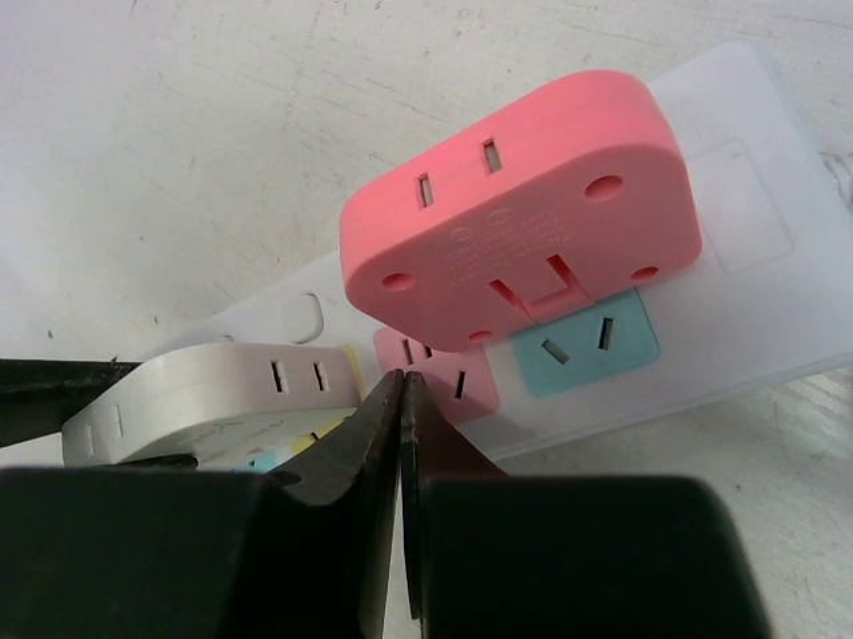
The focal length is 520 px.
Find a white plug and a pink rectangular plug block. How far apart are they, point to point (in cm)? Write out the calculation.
White plug: pixel (227, 402), depth ~ 10.7 cm
Pink rectangular plug block: pixel (555, 207), depth ~ 8.8 cm
Offset across the image ~ 7.2 cm
Depth offset = 10.7 - 8.8 = 1.9 cm
Straight-line distance = sqrt(offset across the image**2 + depth offset**2) = sqrt(7.2**2 + 1.9**2) = 7.4 cm
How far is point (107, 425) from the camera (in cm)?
11.1
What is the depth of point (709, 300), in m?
0.120
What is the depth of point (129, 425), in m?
0.108
